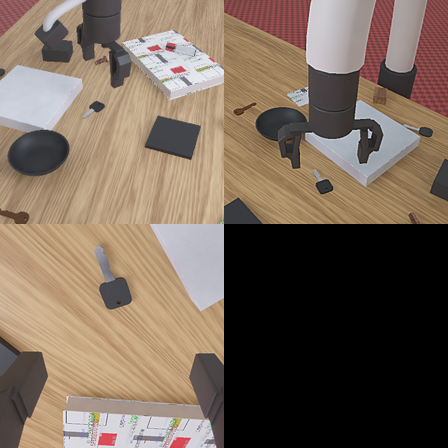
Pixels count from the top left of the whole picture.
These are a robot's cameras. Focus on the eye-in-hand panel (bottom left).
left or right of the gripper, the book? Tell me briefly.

Measured against the claw, the book lies right.

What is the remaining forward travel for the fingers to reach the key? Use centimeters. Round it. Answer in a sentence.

Along the gripper's pointing direction, the key lies ahead of the fingertips by 7 cm.

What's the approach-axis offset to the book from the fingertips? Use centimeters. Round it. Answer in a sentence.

In the gripper's forward direction, the gap from the tips to the book measures 5 cm.

